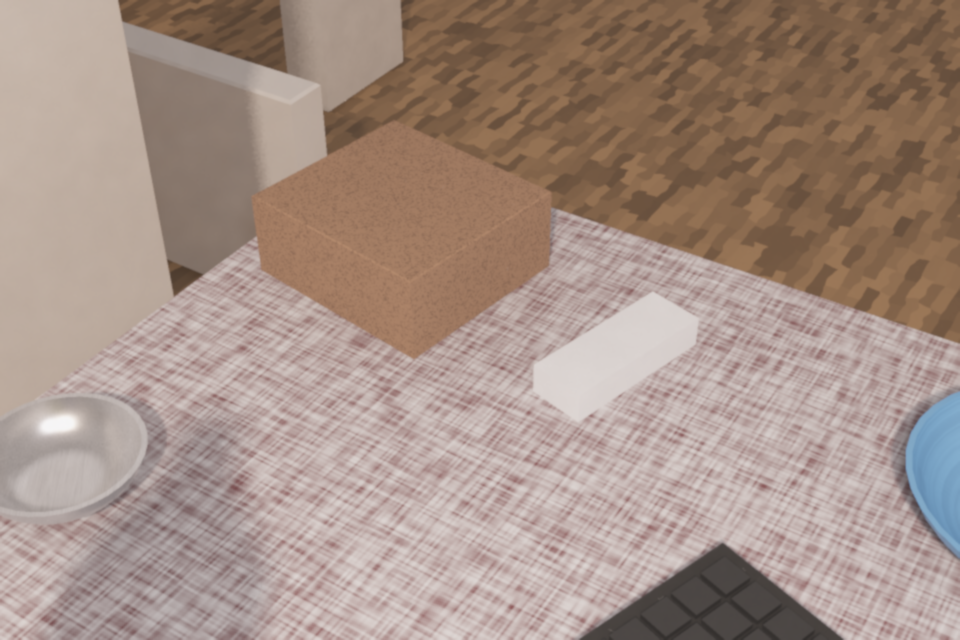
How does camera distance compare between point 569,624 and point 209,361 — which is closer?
point 569,624

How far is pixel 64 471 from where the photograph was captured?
2.215ft

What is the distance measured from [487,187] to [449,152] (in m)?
0.048

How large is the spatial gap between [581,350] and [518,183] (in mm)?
125

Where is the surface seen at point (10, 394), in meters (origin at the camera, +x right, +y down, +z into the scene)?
(-0.382, 0.061, 1.066)

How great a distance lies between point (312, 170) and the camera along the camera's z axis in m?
0.807

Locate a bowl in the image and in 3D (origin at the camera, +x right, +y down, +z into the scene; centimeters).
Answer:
[67,456], at (-21.5, 7.1, 68.4)

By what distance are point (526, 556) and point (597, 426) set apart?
3.96 inches

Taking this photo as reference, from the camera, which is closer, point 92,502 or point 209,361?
point 92,502

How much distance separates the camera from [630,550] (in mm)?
636

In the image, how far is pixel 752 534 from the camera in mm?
643

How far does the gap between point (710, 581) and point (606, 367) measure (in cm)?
15.3

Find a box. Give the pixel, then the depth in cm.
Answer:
(403, 235), 75.0 cm

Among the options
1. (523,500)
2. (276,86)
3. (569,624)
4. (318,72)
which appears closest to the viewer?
(569,624)

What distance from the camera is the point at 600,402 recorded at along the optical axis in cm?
71.5

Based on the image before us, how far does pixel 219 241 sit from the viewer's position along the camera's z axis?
6.277 ft

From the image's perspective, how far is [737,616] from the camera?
22.91 inches

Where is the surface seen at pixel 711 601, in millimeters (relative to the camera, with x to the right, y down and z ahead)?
(104, 126, 589)

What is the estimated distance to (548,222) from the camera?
799mm
